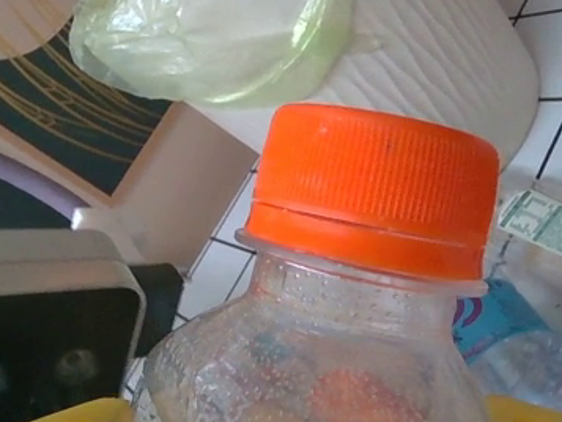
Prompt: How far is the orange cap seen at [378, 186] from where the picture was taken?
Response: 6.8 centimeters

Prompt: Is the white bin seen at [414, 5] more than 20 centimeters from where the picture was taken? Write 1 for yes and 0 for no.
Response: 1

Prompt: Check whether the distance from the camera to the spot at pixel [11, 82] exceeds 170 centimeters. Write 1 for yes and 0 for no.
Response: 0

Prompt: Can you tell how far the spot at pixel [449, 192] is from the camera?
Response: 6.9 centimeters

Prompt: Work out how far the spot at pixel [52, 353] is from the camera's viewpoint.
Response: 12.9 centimeters

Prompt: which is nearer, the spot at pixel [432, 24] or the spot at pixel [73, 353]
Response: the spot at pixel [73, 353]

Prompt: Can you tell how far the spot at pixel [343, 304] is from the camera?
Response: 7.1 centimeters

